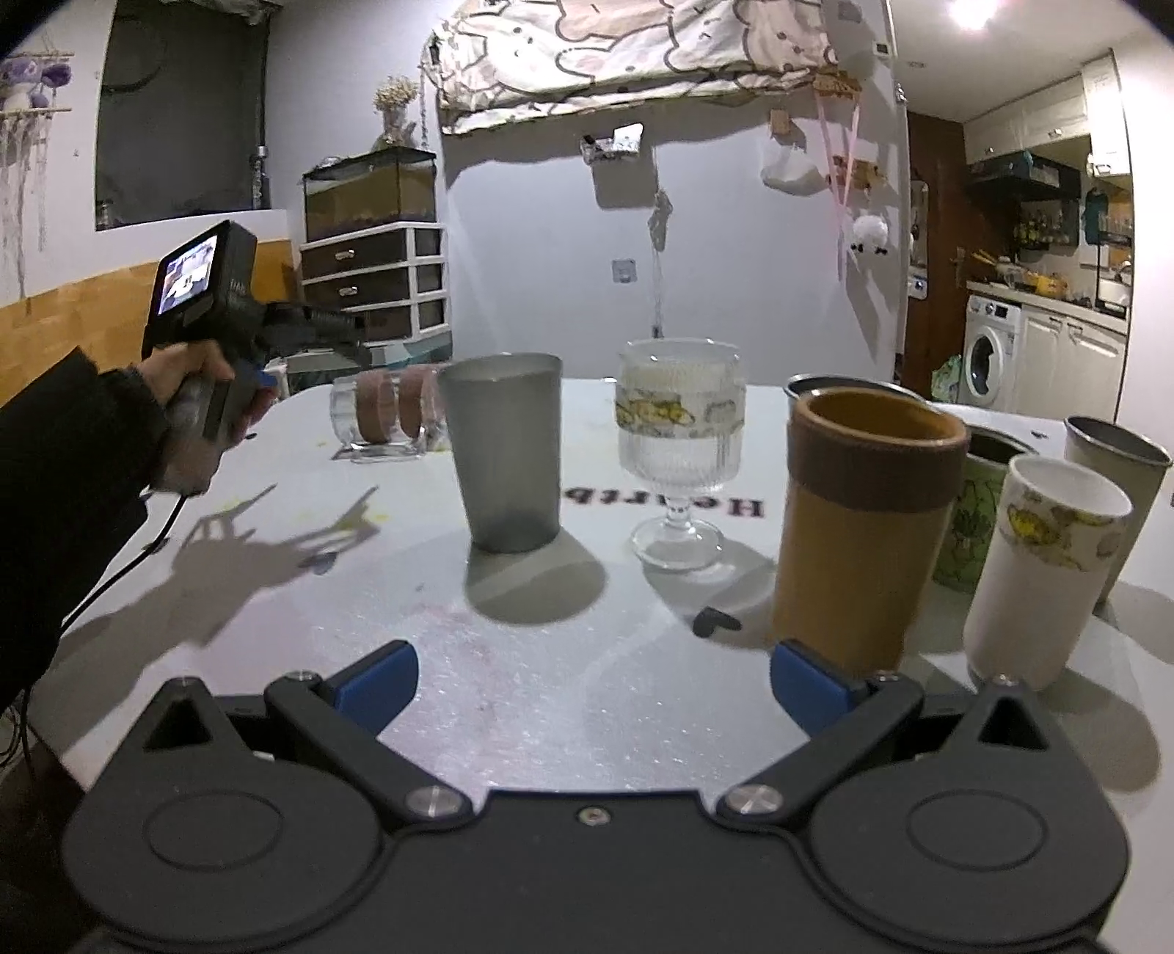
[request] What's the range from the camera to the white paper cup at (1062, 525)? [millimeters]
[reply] I'd say 149 millimeters.
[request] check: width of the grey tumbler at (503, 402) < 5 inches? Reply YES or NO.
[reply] YES
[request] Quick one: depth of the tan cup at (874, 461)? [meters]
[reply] It's about 0.162 meters away.
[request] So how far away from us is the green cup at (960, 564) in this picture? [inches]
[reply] Roughly 10.4 inches.
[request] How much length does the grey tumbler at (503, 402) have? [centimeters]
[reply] Estimated 12.4 centimeters.
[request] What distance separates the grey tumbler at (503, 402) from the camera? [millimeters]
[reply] About 282 millimeters.
